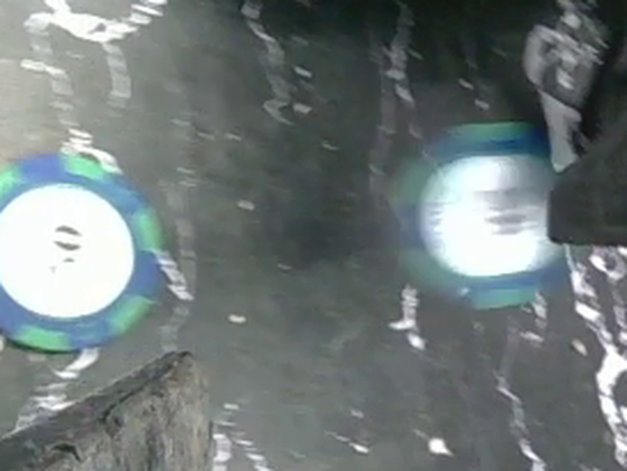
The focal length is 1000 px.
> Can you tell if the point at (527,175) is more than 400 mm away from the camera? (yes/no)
no
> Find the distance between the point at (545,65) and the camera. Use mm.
300
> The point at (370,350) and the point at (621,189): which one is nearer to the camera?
point at (621,189)
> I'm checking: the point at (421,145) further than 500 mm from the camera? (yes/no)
no
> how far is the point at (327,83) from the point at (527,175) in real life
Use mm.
65
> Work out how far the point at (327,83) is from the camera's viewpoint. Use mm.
255
